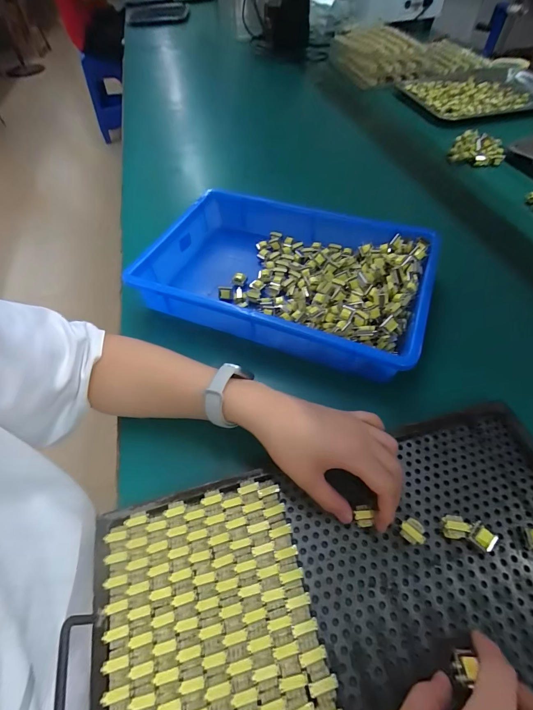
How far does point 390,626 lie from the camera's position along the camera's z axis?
256 millimetres

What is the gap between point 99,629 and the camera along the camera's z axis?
25.2cm

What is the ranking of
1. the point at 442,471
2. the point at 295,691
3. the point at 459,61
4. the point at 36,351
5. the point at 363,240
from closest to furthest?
the point at 295,691, the point at 36,351, the point at 442,471, the point at 363,240, the point at 459,61

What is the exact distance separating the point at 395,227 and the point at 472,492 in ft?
1.100

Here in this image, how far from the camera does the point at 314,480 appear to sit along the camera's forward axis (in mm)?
281

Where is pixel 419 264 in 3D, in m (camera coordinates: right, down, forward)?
(0.195, -0.115, 0.415)

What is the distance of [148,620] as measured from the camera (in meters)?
0.251

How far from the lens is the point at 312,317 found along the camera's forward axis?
0.397 metres

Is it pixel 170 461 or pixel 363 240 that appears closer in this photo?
pixel 170 461

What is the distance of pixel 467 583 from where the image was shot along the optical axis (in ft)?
0.883

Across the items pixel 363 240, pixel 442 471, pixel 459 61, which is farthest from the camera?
pixel 459 61

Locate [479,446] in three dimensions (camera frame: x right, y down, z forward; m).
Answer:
(0.216, 0.093, 0.332)

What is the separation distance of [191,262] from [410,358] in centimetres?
35.4

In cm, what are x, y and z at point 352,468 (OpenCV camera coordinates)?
(7.1, 9.5, 27.2)

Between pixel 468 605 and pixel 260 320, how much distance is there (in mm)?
313

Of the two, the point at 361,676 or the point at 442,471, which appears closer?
the point at 361,676

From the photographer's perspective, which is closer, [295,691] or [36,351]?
[295,691]

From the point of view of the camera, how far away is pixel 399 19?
1.028 m

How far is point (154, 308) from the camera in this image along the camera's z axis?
457mm

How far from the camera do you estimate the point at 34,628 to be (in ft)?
0.850

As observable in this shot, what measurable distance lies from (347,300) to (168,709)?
0.404 metres

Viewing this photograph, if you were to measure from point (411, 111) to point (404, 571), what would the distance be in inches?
42.84

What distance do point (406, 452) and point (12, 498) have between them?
357 millimetres
